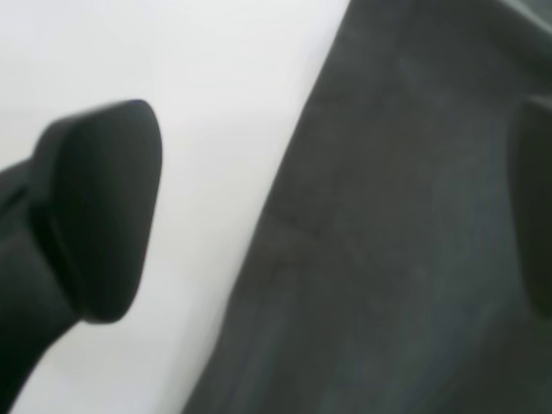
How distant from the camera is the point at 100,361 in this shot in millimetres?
145

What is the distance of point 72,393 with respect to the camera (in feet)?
0.47

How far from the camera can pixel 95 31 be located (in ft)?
0.45

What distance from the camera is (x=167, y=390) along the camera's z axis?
0.15 meters

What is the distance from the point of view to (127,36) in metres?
0.14

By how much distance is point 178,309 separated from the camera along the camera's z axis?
0.14m

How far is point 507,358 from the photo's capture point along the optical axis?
0.499ft

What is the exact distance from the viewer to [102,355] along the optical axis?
0.14 metres

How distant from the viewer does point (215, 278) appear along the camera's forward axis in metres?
0.15
